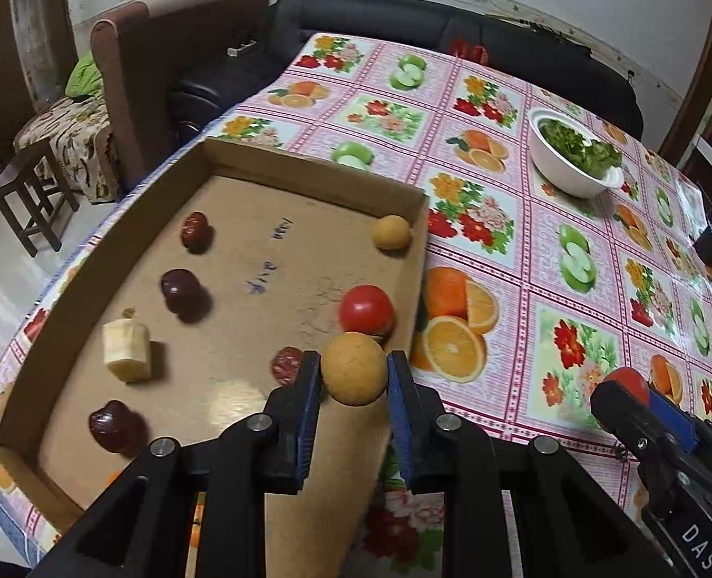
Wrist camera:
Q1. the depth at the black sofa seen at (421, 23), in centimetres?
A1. 101.1

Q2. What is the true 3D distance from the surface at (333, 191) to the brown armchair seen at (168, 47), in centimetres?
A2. 123.3

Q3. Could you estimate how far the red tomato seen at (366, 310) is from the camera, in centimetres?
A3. 18.3

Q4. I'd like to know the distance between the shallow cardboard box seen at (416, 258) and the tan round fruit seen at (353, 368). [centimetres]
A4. 11.5

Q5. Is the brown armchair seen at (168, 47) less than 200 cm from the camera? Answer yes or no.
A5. yes

